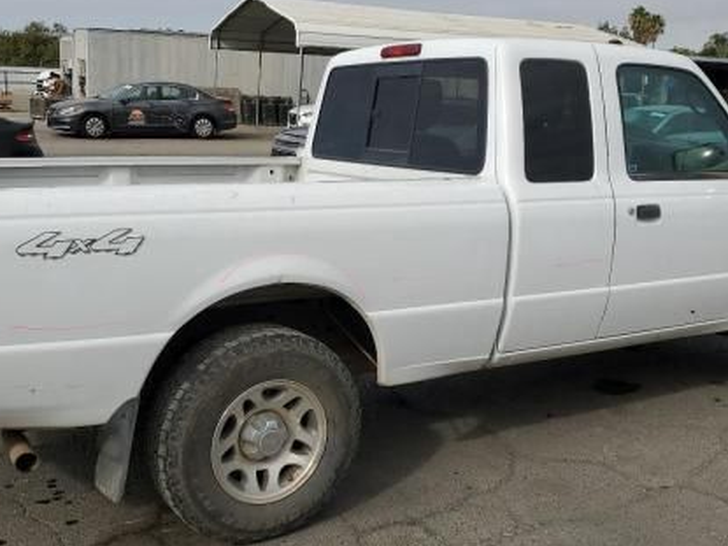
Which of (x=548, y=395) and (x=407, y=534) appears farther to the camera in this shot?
(x=548, y=395)

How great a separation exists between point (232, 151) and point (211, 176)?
18381 millimetres

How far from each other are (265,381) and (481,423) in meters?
1.83

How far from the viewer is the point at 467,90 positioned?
4157 millimetres

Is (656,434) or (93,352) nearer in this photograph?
(93,352)

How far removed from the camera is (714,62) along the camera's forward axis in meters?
41.0

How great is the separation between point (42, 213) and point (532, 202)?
1.96 meters

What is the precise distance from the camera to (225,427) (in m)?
3.41

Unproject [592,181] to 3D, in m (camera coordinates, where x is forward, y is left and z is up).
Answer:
(4.15, -0.99, 0.40)

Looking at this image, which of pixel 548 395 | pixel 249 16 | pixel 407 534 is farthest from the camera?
pixel 249 16

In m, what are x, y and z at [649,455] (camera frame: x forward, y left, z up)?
(4.49, -1.36, -0.87)

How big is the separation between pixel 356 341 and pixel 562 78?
1.48 m

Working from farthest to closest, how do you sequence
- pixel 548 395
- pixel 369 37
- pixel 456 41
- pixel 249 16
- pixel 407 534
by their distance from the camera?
1. pixel 249 16
2. pixel 369 37
3. pixel 548 395
4. pixel 456 41
5. pixel 407 534

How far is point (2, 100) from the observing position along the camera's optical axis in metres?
39.9

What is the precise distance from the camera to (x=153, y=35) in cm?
3448

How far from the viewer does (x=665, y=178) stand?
174 inches

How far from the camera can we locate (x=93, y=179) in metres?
4.82

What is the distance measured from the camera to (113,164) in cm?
478

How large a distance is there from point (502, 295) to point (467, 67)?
1039 millimetres

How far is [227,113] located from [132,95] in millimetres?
2951

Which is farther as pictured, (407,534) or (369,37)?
(369,37)

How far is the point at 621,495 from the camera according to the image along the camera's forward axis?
403 centimetres

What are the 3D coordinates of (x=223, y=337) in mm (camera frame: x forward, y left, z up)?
(3380, 500, -232)
